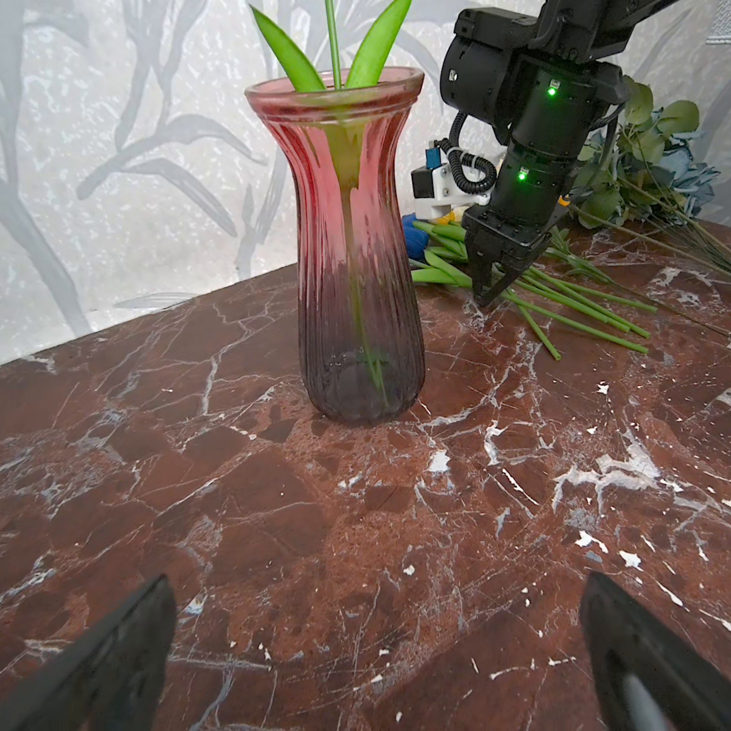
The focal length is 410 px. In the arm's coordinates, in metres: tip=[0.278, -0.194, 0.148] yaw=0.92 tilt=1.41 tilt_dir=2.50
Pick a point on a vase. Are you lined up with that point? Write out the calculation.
Vase: pixel (336, 130)
Going straight down, the gripper lands: below the picture
Error right in the picture ≈ -0.012 m
Error up in the picture ≈ 0.191 m
Picture right, in the arm's axes = (cos(yaw), sin(yaw)) = (cos(0.92), sin(0.92)) = (0.606, 0.796)
Picture up, in the arm's axes = (-sin(yaw), cos(yaw)) = (-0.796, 0.606)
Move = error right × picture right + error up × picture up = -0.012 × (0.606, 0.796) + 0.191 × (-0.796, 0.606) = (-0.159, 0.106) m
New position = tip + move = (0.278, -0.194) + (-0.159, 0.106) = (0.119, -0.088) m
Length of the move = √((-0.159)² + 0.106²) = 0.191 m
Lined up (within 0.02 m)? 0.191 ≥ 0.02, so no
